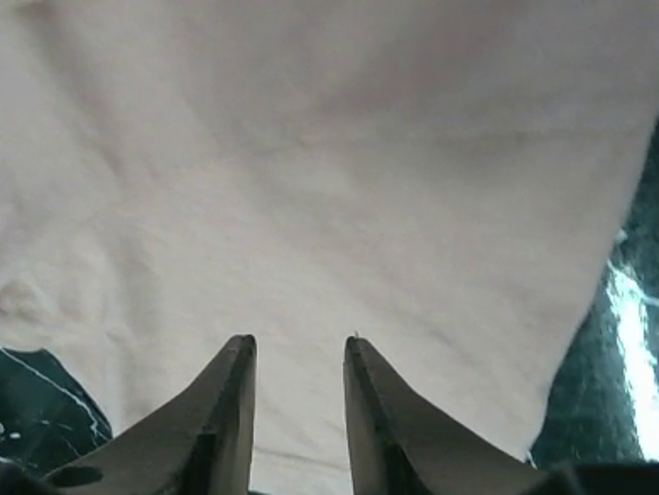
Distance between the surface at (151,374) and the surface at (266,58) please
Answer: 6 in
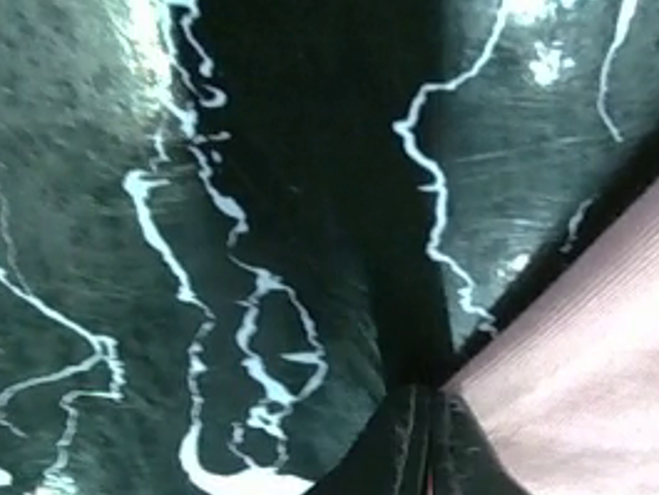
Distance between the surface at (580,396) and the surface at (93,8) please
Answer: 3 in
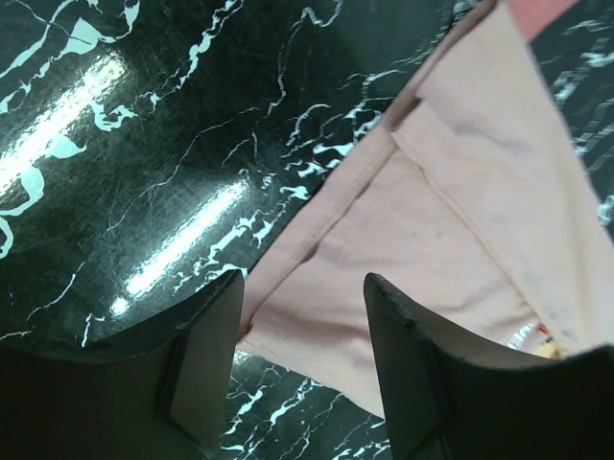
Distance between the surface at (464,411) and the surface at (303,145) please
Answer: 9 in
